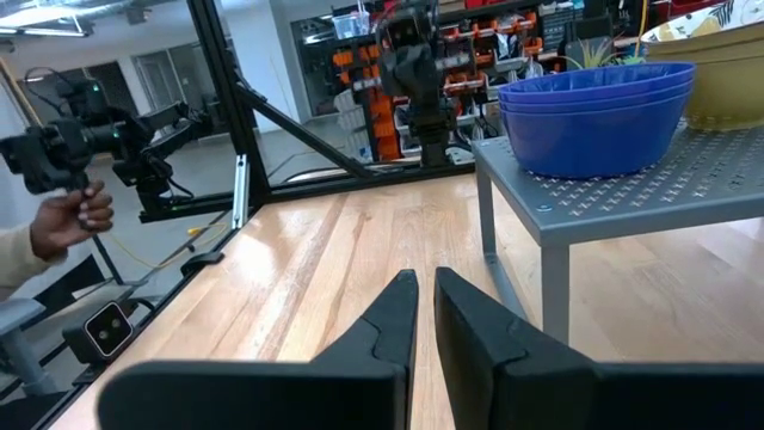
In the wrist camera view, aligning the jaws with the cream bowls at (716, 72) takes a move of 217 millimetres to the right and 56 millimetres up.
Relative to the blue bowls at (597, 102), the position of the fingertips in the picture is lower.
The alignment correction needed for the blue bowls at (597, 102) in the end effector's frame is 109 millimetres to the right and 40 millimetres up.
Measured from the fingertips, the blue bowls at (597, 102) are 172 millimetres away.
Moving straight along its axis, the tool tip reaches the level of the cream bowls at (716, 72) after 183 millimetres.
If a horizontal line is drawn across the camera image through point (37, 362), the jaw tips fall above it.
